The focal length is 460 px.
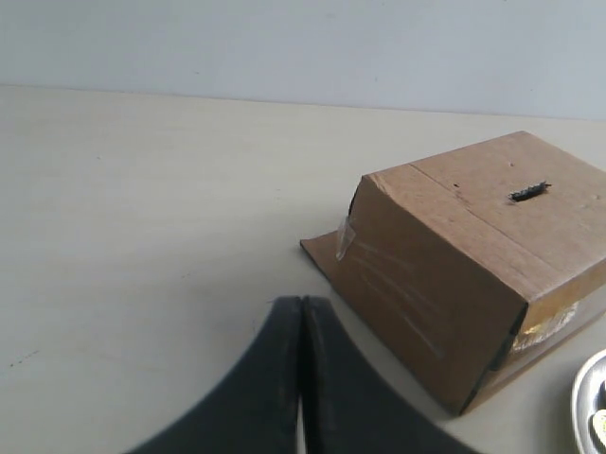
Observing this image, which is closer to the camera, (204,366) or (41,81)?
(204,366)

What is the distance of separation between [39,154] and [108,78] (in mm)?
179

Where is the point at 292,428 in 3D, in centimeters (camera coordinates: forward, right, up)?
(6.5, -0.1, -3.1)

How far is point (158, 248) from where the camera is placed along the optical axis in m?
0.386

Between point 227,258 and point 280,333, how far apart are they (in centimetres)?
29.8

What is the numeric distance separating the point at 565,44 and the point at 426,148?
27.8 cm

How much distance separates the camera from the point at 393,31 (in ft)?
2.065

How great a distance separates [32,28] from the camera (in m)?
0.566

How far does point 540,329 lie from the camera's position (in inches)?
10.66

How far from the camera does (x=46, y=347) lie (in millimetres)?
299

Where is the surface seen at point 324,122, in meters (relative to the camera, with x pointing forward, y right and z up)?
(0.631, 0.031, 0.114)

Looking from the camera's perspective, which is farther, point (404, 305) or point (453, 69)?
point (453, 69)

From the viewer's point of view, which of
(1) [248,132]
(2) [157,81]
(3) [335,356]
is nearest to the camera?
(3) [335,356]

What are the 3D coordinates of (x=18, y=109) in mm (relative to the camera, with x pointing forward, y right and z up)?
(556, -334, 114)

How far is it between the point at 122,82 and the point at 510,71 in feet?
1.806

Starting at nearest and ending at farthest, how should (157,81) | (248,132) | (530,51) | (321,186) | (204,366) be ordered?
(204,366) < (321,186) < (248,132) < (157,81) < (530,51)

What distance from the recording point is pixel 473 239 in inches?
10.49

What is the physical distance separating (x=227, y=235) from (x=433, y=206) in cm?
19.1

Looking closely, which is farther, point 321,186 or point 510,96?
point 510,96

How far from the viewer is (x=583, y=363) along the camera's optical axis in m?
0.327

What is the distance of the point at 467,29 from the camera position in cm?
64.2

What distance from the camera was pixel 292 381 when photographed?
0.079 m

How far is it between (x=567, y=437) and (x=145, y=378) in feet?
0.865
